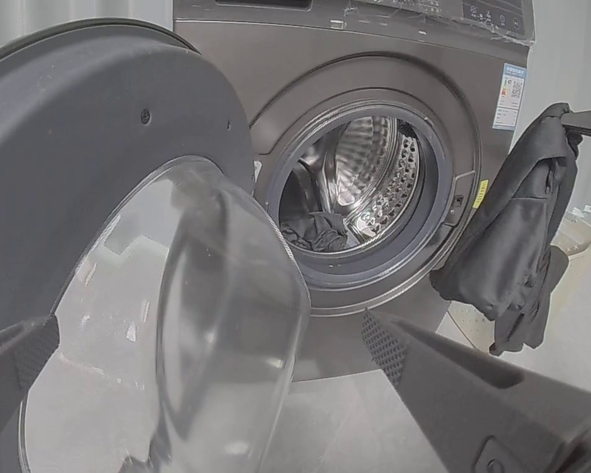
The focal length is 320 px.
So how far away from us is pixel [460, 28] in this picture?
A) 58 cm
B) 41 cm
B) 41 cm
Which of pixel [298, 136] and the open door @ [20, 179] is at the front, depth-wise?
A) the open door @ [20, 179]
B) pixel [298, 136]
A) the open door @ [20, 179]
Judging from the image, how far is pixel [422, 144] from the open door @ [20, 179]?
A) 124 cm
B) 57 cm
B) 57 cm
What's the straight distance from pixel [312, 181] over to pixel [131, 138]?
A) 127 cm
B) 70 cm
B) 70 cm
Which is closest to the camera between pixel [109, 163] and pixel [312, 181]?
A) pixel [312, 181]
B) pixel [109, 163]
B) pixel [109, 163]
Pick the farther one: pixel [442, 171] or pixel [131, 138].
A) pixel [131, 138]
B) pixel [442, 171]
B) pixel [442, 171]
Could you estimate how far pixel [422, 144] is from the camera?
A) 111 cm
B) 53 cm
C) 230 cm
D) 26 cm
B) 53 cm
